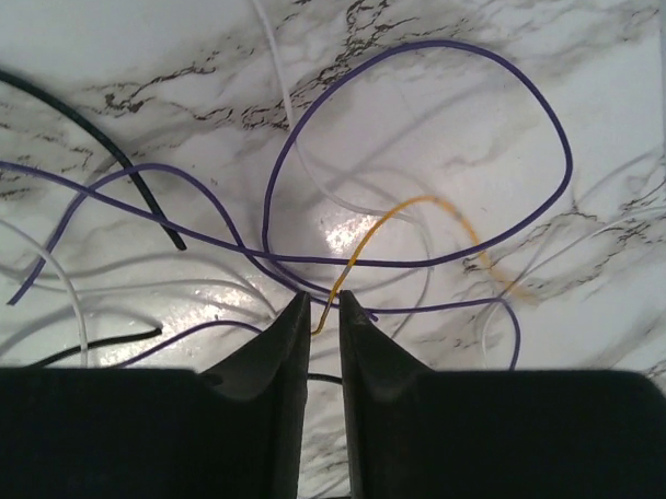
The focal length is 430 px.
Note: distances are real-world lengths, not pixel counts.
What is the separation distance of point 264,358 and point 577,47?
13.9cm

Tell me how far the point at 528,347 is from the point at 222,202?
0.522 feet

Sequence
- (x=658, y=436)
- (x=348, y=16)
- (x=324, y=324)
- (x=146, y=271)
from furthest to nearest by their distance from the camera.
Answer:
(x=324, y=324), (x=146, y=271), (x=348, y=16), (x=658, y=436)

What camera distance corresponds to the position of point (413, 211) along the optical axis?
15.4cm

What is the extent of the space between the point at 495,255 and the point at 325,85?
0.317 ft

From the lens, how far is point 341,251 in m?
0.155

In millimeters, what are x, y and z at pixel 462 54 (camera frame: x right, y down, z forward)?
(40, -60, 131)

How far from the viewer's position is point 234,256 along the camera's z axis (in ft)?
0.479

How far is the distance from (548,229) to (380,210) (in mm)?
74

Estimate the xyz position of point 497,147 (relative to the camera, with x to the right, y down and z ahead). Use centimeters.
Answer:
(5.8, -3.6, 15.0)

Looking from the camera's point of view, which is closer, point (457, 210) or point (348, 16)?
point (348, 16)

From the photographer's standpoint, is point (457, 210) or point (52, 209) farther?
point (457, 210)

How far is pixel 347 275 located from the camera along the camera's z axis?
16.0 centimetres

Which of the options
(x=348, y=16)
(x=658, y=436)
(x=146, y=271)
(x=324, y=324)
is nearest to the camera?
(x=658, y=436)

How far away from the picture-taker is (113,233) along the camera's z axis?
0.132m

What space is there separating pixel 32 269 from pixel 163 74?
2.88 inches

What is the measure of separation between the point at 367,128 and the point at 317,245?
43mm

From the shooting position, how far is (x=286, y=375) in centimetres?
7.7

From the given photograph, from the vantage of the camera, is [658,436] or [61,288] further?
[61,288]

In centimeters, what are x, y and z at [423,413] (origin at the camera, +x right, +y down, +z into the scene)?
(0.8, 1.4, 3.6)

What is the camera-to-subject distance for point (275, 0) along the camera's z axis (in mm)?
113

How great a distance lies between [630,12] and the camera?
138mm

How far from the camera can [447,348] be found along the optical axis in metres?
0.193
